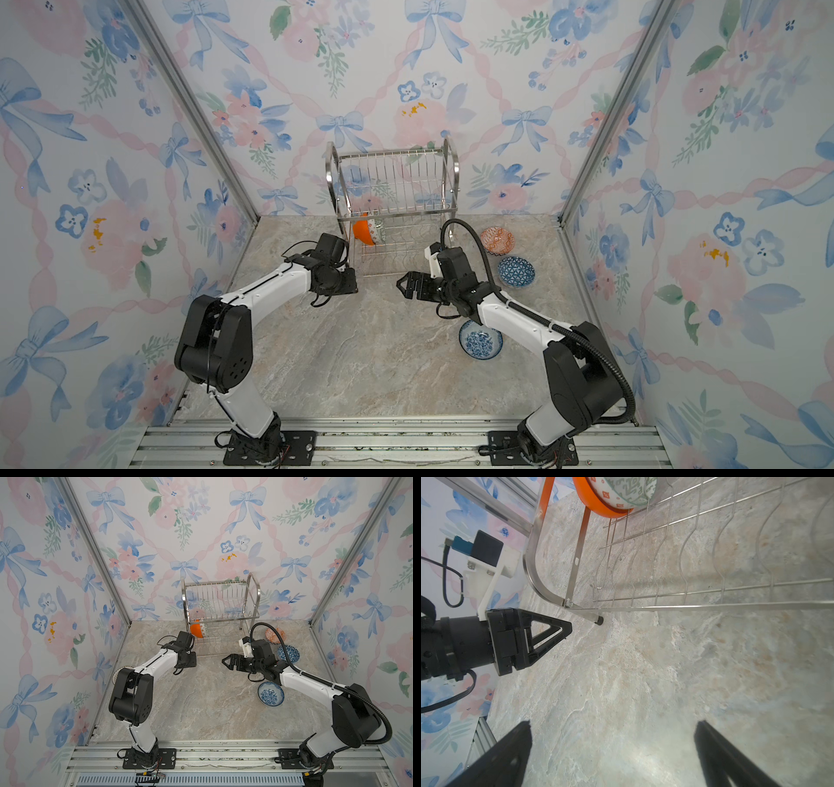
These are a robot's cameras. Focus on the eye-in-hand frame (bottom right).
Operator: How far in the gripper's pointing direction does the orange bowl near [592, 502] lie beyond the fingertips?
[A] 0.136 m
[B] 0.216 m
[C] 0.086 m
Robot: B
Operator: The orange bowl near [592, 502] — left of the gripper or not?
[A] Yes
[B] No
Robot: A
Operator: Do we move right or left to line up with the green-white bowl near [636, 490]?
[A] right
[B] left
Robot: A
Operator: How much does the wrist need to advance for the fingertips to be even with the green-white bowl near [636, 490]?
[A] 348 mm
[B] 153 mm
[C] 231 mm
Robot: C
